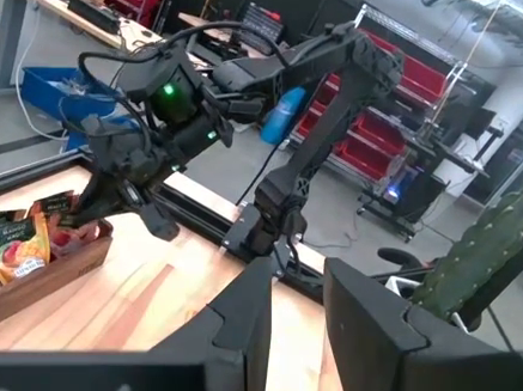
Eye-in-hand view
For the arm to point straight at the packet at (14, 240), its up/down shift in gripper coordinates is 116 millimeters down.
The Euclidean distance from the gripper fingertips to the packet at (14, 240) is 409 millimeters.
